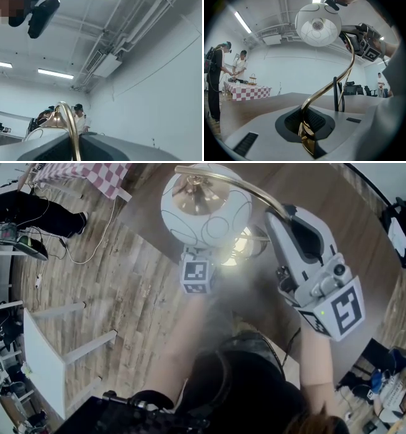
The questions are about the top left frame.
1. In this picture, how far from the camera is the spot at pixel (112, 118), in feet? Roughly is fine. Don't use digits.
Nine feet.
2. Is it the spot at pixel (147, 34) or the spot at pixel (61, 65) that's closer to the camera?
The spot at pixel (147, 34).
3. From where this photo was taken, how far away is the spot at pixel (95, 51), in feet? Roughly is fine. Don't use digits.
Ten feet.
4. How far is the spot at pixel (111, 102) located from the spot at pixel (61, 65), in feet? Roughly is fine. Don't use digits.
Seven feet.
